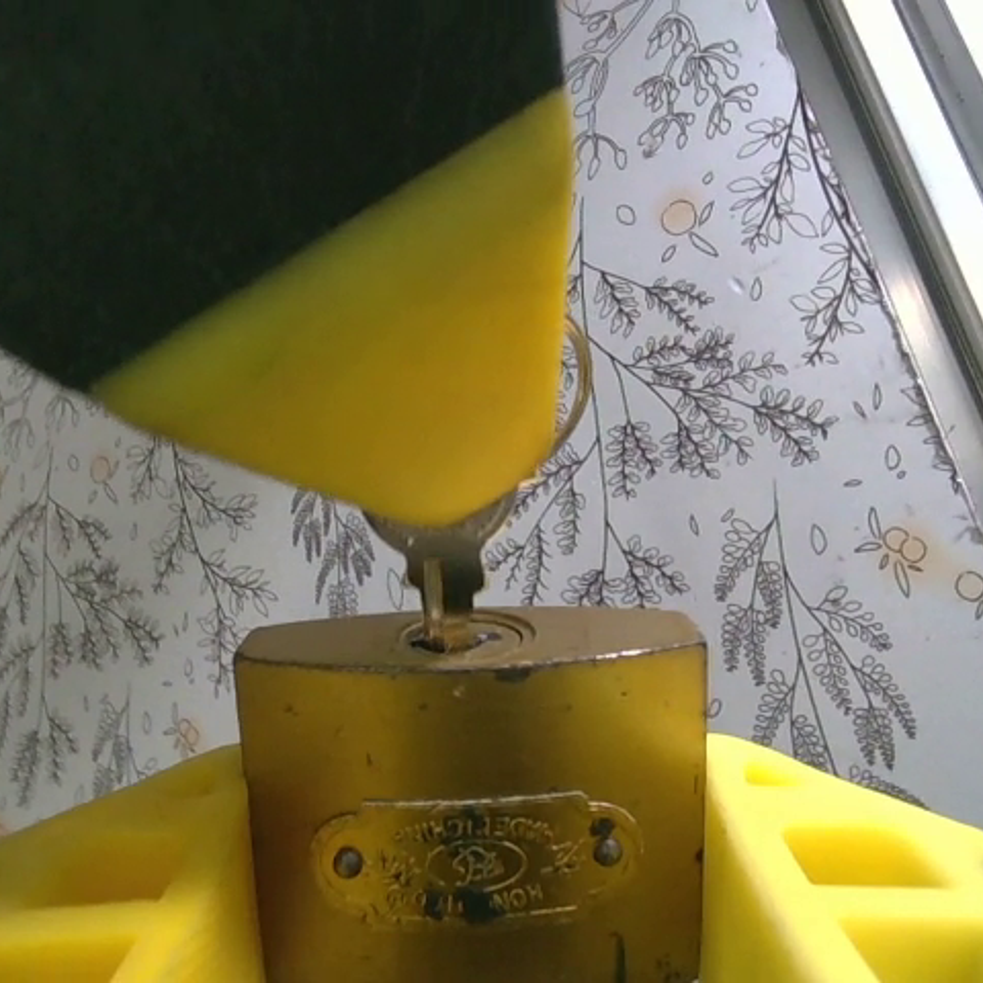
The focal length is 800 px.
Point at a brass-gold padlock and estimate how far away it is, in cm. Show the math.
Position in the image: (469, 801)
Opposite edges: (248, 794), (705, 794)
Size in pixels = 705 - 248 = 457 px
Actual size ~ 4.6 cm
Depth = focal length * actual size / size in pixels = 800 * 4.6 / 457 = 8.1 cm
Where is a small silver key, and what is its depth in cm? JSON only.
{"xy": [441, 584], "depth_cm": 8.3}
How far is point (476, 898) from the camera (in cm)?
7.7
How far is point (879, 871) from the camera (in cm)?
7.2
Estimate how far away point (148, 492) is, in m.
0.261
